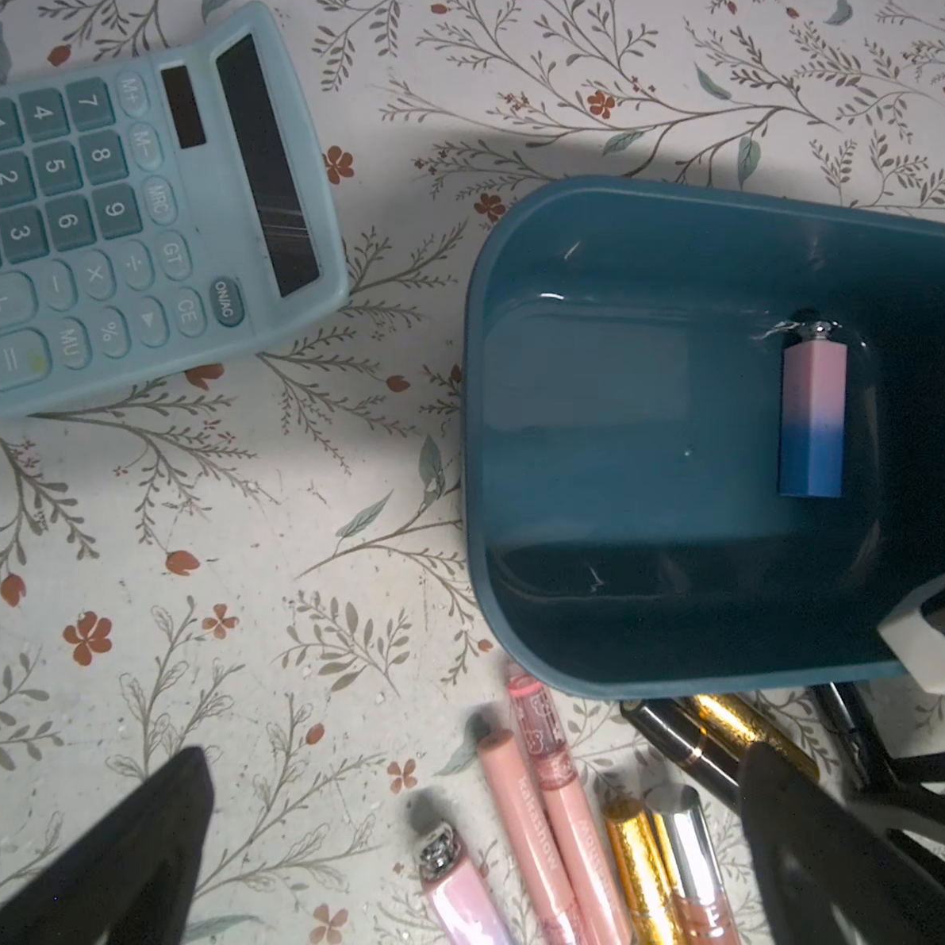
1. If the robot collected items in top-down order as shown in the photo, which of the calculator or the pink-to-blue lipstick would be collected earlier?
The calculator.
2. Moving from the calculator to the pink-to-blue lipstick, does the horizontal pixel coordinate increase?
Yes.
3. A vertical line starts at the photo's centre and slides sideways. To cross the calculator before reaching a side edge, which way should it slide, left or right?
Left.
